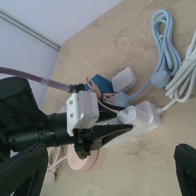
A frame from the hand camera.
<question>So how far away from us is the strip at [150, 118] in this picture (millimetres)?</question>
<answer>around 290 mm</answer>
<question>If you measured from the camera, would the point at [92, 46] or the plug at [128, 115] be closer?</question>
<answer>the plug at [128, 115]</answer>
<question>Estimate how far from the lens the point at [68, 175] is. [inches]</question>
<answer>around 18.2 in</answer>
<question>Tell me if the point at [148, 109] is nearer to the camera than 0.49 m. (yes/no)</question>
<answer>yes</answer>
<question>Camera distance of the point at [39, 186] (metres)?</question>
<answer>around 0.088 m</answer>
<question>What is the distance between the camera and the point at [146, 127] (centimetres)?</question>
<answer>around 29.9 cm</answer>
